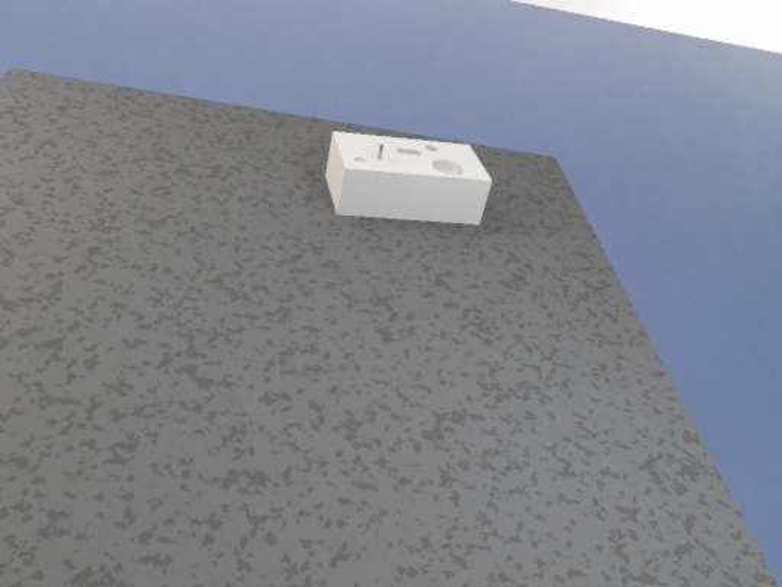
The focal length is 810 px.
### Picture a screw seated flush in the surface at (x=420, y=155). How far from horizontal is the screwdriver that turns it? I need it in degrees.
~88°.

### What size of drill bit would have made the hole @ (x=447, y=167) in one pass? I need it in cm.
~4.1 centimetres.

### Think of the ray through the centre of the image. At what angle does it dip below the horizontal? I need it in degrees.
~33°.

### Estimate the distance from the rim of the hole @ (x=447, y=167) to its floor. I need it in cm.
~1.1 centimetres.

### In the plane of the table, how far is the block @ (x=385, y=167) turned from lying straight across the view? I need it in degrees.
~12°.

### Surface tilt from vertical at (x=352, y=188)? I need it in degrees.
~0°.

